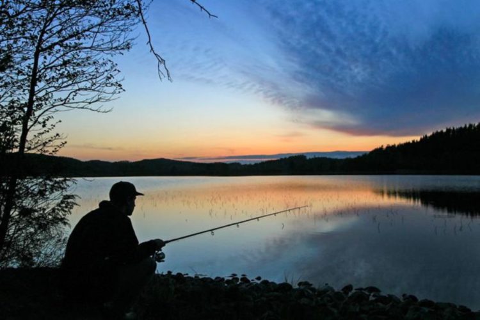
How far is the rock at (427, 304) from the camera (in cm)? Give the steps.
Edge pixels: (418, 302), (434, 305)
True span ≈ 37.4 cm
Span in pixels = √((434 - 418)² + (305 - 302)²) = 16 px
Focal length ≈ 320 px
Depth = focal length × true span / span in pixels = 320 × 37.4 / 16 = 748.0 cm
